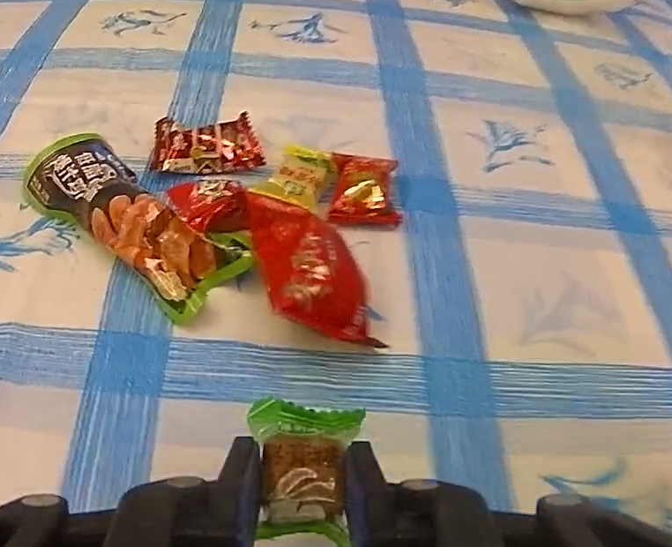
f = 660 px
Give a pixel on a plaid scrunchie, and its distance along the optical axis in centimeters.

There isn't a plaid scrunchie in this view.

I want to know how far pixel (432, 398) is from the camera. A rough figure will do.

Approx. 24 cm.

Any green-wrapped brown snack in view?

Yes.

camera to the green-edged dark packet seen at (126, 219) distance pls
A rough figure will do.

Approx. 25 cm.

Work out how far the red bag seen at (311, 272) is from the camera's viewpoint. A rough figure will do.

Approx. 23 cm.

